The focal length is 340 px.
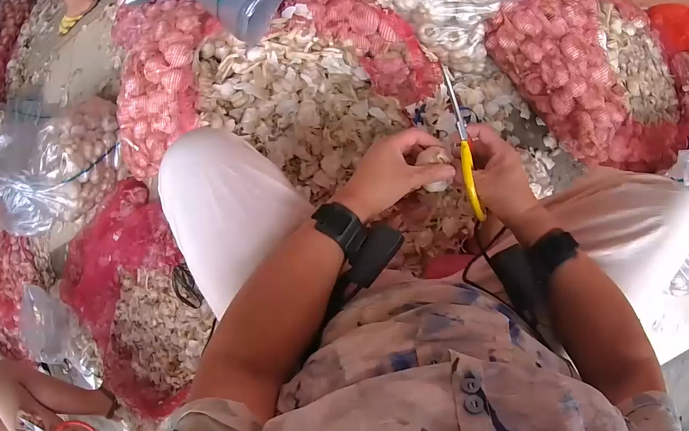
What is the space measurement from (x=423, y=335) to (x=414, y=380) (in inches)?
2.93

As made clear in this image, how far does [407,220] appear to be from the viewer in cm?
63.6

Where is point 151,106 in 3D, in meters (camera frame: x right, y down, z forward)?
(-0.383, -0.227, 0.571)

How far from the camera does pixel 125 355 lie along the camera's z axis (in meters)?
0.821

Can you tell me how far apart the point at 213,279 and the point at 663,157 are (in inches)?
41.93

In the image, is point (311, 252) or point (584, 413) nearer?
point (584, 413)

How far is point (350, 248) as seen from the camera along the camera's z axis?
36.1cm

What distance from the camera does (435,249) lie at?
61.4 cm

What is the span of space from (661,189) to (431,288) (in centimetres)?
32.5

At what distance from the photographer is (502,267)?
33.4 centimetres

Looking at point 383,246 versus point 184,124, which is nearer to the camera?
point 383,246

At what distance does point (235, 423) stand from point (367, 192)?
259mm

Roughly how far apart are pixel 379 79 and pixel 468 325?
545 mm

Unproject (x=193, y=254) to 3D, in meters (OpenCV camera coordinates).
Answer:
(-0.173, 0.039, 0.361)

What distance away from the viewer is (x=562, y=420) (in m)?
0.133

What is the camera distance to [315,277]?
0.336 m

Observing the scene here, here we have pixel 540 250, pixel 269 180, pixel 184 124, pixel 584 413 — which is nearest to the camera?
pixel 584 413

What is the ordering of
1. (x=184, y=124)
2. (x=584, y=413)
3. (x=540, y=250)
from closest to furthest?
(x=584, y=413) < (x=540, y=250) < (x=184, y=124)

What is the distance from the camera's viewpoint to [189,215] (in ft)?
1.169

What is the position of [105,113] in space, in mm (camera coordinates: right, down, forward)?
(-621, -288, 696)

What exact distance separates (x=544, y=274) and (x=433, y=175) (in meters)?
0.167

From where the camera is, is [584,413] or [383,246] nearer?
[584,413]

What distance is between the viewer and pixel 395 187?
0.370 metres
